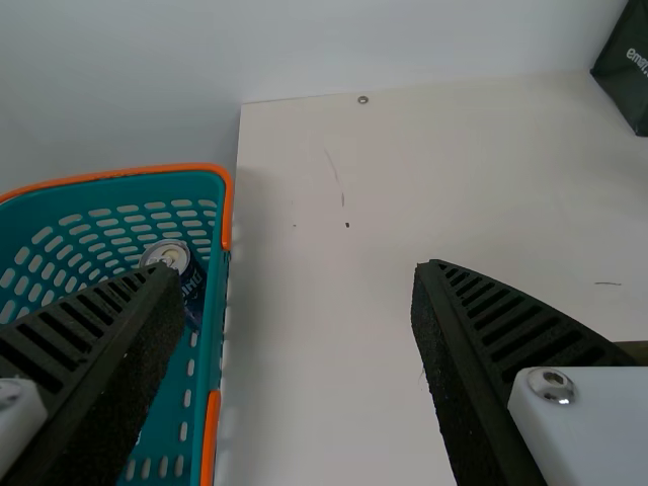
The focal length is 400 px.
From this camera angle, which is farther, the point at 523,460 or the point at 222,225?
the point at 222,225

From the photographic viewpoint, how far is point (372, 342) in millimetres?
359

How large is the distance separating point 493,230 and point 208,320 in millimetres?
297

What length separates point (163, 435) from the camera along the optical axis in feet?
1.49

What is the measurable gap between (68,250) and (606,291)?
60.1cm

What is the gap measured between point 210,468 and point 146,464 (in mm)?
243

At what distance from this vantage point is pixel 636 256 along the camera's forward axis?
1.260 feet

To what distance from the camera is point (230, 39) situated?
478mm

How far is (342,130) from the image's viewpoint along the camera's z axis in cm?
51.0

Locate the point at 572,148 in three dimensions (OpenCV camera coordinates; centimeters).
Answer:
(29.5, -10.5, 46.5)

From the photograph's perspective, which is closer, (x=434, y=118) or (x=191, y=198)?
(x=191, y=198)

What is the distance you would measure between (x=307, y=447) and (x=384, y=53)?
45.5 cm

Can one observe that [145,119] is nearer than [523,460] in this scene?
No

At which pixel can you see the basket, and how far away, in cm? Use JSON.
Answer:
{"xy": [208, 353], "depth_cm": 29.8}

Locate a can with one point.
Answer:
(167, 255)

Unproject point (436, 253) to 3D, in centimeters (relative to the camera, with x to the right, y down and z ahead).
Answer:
(11.5, 1.7, 40.4)

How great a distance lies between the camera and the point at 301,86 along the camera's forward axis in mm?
536

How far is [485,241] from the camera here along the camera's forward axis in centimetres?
40.7

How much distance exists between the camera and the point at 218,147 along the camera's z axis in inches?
24.20
